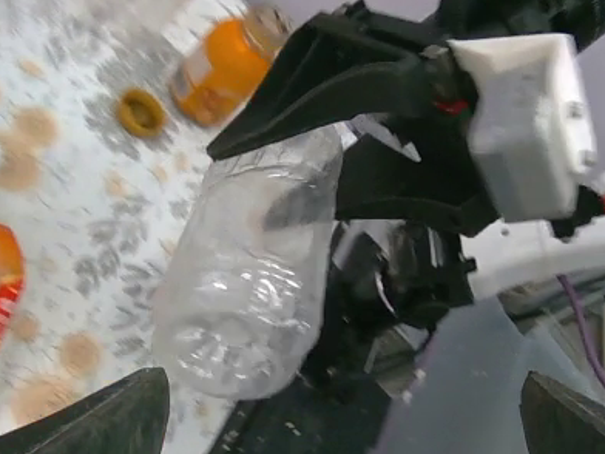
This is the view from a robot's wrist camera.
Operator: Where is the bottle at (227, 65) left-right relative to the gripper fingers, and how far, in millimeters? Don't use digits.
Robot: left one hundred three millimetres
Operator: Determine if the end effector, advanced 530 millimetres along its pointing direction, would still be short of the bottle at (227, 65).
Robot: no
